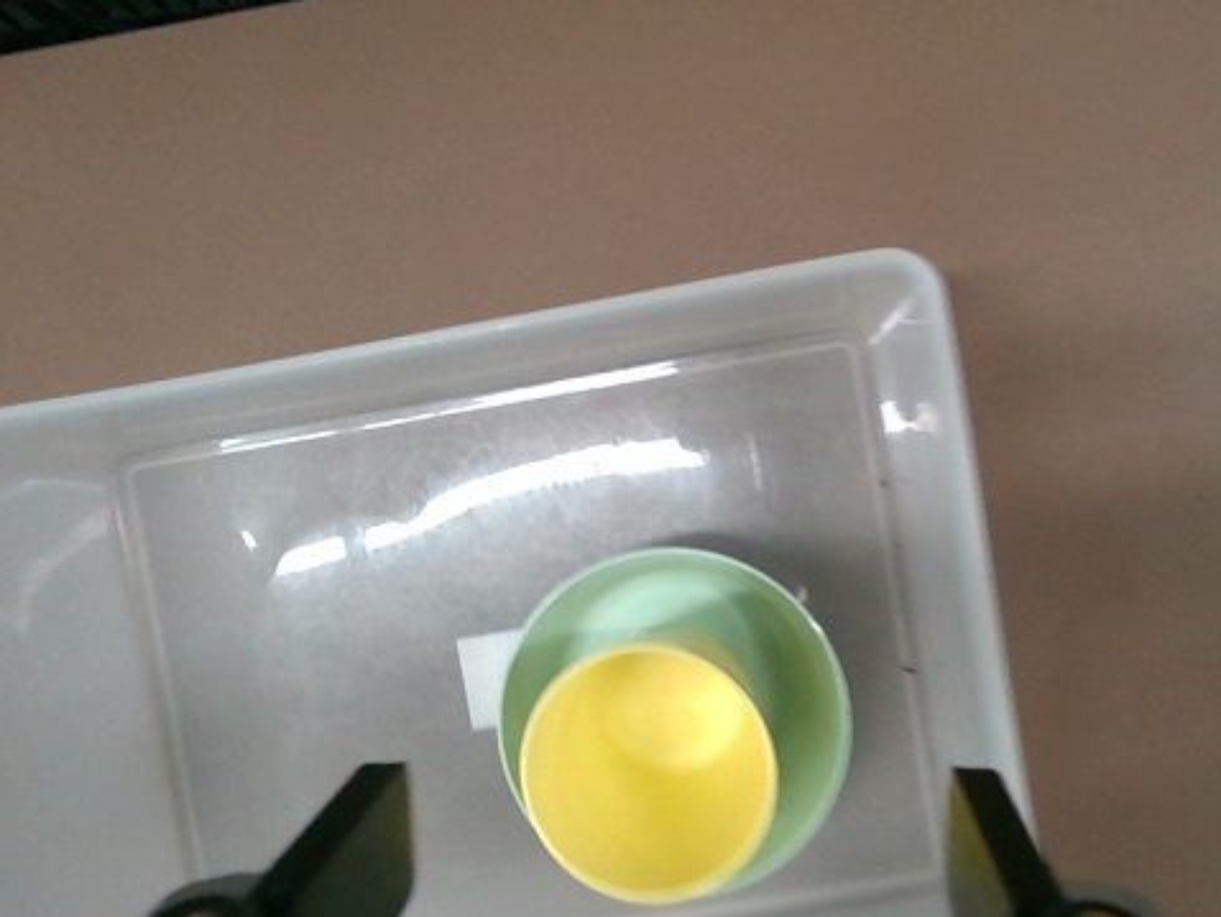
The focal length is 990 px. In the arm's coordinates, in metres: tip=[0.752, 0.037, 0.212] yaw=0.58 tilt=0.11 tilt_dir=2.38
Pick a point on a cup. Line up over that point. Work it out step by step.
Cup: at (673, 703)
Going straight down, the gripper lands at: (719, 677)
Offset right in the picture ≈ -0.016 m
Offset up in the picture ≈ -0.013 m
Picture right, in the arm's axes = (cos(yaw), sin(yaw)) = (cos(0.58), sin(0.58)) = (0.836, 0.548)
Picture up, in the arm's axes = (-sin(yaw), cos(yaw)) = (-0.548, 0.836)
Move = offset right · picture right + offset up · picture up = -0.016 · (0.836, 0.548) + (-0.013) · (-0.548, 0.836) = (-0.006, -0.020) m
Goal = tip + move = (0.752, 0.037) + (-0.006, -0.020) = (0.746, 0.017) m
Length of the move = √((-0.006)² + (-0.020)²) = 0.021 m
Already lined up (within 0.02 m)? 0.021 ≥ 0.02, so no
